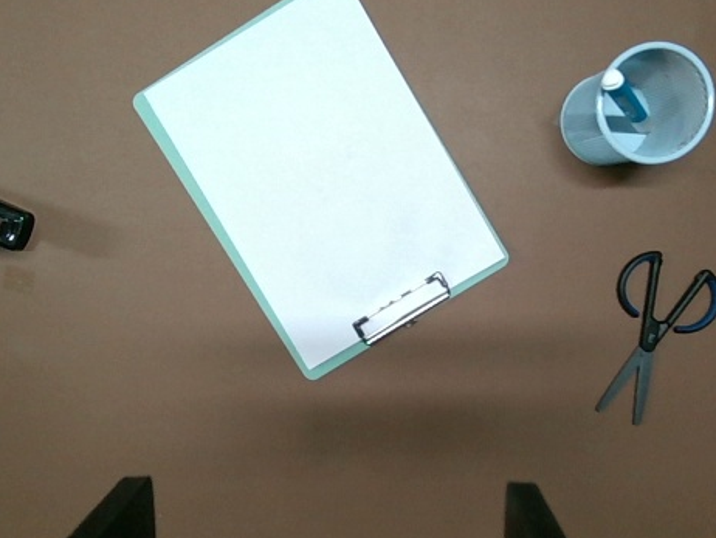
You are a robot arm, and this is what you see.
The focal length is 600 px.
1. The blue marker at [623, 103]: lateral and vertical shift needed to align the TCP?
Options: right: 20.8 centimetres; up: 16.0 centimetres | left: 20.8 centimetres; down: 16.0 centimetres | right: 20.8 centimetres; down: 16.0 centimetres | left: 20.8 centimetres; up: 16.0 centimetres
right: 20.8 centimetres; up: 16.0 centimetres
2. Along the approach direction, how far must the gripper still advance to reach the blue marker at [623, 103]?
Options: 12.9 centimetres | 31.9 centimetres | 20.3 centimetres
31.9 centimetres
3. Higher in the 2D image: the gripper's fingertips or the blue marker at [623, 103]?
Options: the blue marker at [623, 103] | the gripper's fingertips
the blue marker at [623, 103]
